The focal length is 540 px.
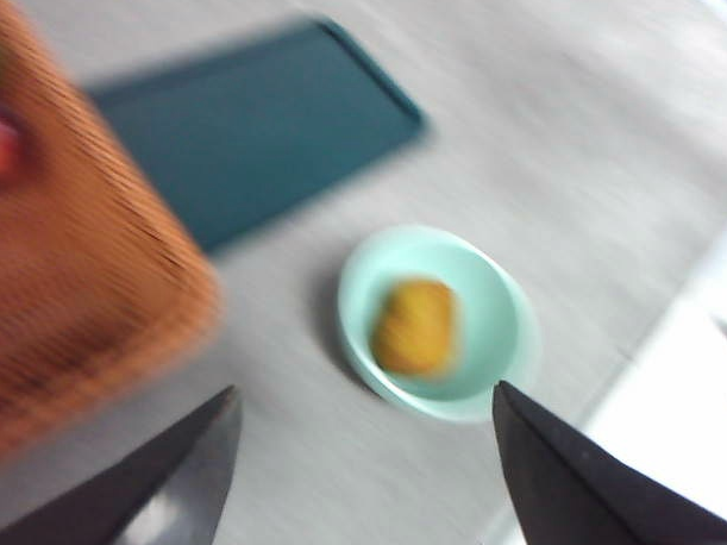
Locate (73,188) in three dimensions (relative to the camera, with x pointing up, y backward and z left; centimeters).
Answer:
(4.8, -31.4, 16.7)

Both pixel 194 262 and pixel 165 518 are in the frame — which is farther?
pixel 194 262

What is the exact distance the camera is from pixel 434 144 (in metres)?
0.47

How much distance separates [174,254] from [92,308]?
69mm

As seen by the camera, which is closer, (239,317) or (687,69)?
(239,317)

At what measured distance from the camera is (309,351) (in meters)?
0.35

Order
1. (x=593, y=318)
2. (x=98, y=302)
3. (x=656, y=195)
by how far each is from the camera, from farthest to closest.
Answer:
(x=656, y=195)
(x=593, y=318)
(x=98, y=302)

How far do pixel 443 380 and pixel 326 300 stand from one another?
94 mm

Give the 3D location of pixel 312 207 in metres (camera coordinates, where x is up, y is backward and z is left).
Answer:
(0.048, -0.401, 0.038)

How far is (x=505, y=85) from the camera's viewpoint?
0.55 m

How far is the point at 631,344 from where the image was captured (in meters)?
0.43

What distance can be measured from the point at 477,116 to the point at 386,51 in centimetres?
10.6

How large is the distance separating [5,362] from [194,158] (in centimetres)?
17.5

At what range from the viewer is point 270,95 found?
0.44 m

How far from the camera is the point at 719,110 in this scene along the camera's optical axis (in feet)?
2.15

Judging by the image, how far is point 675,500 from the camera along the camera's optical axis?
2.96 inches

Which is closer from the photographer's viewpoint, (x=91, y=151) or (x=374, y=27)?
(x=91, y=151)

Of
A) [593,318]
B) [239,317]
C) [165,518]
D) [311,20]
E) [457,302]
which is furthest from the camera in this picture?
[311,20]

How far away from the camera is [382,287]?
0.36m

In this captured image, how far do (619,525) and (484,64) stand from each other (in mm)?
549

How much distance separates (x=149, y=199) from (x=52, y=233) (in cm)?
7.7

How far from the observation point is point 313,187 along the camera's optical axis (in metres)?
0.41

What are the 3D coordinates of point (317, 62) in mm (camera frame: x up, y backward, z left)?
(184, -474, 41)
